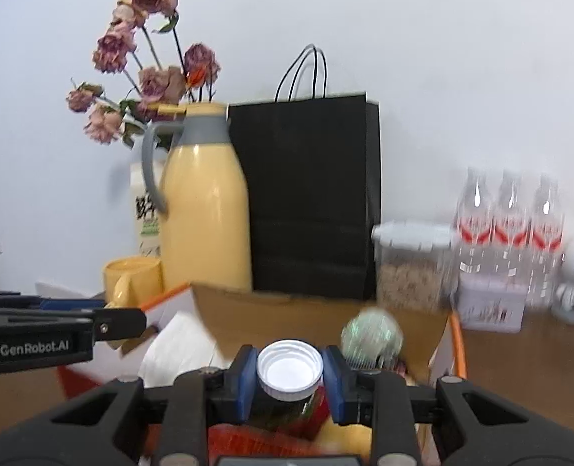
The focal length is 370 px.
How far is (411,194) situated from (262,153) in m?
0.26

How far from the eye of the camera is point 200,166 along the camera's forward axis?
49.5 centimetres

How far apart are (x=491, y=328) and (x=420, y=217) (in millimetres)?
230

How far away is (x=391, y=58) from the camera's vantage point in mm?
582

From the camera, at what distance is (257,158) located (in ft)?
2.00

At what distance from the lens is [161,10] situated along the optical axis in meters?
0.44

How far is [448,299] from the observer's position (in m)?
0.51

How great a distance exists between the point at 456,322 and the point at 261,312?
0.735ft

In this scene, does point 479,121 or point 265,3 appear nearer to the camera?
point 479,121

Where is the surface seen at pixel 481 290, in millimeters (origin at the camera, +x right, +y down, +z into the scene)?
(271, 75, 463)

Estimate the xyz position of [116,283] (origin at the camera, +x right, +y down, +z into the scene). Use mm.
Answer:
(-247, 69, 494)

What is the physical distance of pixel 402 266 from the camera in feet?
1.67

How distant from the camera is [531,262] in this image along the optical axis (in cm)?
49.5

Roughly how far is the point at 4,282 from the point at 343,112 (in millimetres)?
1637

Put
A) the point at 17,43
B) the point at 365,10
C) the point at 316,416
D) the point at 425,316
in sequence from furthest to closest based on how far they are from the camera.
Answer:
1. the point at 17,43
2. the point at 365,10
3. the point at 425,316
4. the point at 316,416

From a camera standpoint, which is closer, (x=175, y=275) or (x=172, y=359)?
(x=172, y=359)

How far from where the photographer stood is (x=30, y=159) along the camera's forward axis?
1.07 m

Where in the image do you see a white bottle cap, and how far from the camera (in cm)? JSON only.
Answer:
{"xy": [289, 373], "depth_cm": 12.4}
